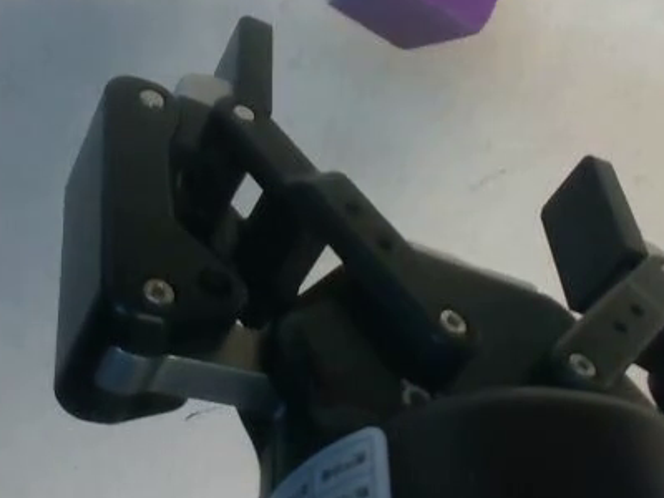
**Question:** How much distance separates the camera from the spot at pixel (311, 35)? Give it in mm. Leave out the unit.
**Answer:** 295

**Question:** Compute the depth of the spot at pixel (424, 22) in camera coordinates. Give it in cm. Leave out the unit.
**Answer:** 26.8

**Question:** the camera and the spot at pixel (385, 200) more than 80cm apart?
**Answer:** No

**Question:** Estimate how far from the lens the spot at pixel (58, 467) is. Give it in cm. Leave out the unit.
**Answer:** 45.2

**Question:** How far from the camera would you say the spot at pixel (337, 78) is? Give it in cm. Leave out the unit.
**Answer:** 30.6

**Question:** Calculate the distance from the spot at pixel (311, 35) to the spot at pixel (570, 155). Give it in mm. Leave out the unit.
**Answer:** 96

